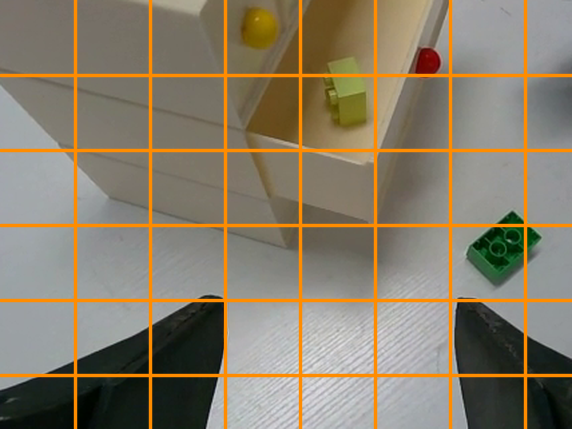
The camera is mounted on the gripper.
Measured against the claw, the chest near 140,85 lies left.
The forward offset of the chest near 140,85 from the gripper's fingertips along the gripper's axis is 15.7 centimetres.
